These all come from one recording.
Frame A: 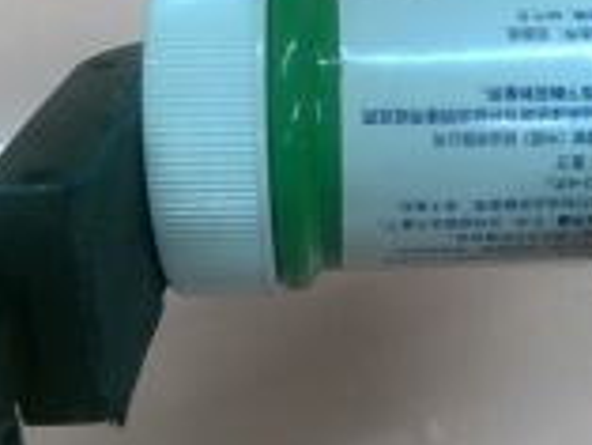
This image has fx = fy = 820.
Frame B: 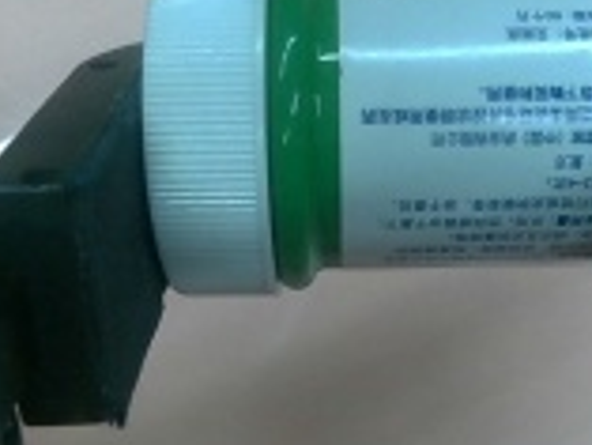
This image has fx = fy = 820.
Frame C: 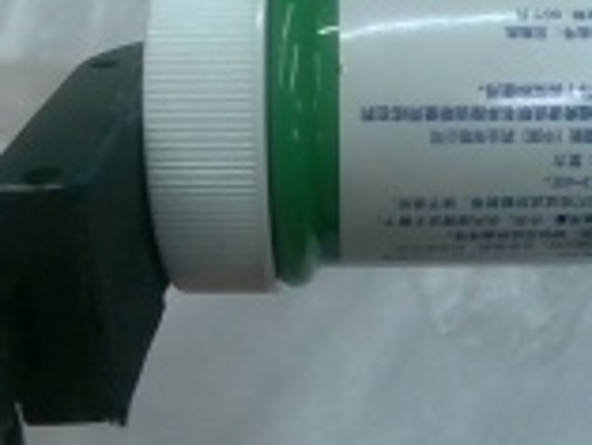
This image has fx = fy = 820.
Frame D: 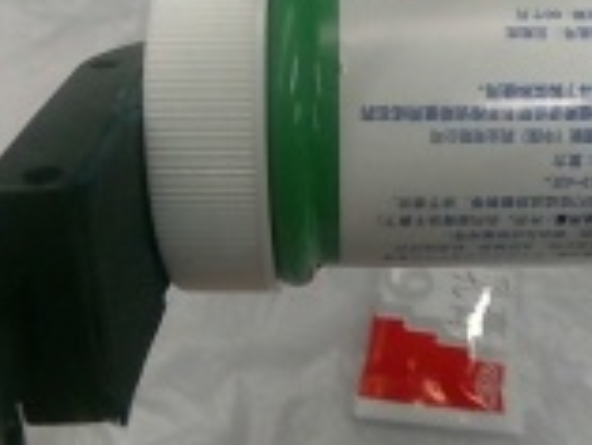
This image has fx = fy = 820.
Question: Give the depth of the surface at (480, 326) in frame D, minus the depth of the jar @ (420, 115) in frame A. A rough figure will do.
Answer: 9 cm.

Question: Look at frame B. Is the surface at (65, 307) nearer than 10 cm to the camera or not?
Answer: Yep.

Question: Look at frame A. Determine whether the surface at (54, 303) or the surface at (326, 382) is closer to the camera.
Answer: The surface at (54, 303).

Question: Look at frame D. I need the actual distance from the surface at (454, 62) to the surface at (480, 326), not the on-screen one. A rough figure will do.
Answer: 10 cm.

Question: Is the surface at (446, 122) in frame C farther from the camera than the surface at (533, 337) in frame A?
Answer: Nope.

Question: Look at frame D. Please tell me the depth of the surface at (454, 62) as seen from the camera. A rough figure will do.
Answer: 9 cm.

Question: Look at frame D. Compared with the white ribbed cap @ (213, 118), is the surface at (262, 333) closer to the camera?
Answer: Nope.

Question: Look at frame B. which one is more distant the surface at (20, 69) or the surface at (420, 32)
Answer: The surface at (20, 69).

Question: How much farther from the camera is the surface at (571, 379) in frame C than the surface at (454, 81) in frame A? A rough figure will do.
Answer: 12 cm.

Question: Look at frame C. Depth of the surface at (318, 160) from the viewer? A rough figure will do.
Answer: 9 cm.

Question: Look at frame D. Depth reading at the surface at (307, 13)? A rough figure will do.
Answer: 9 cm.

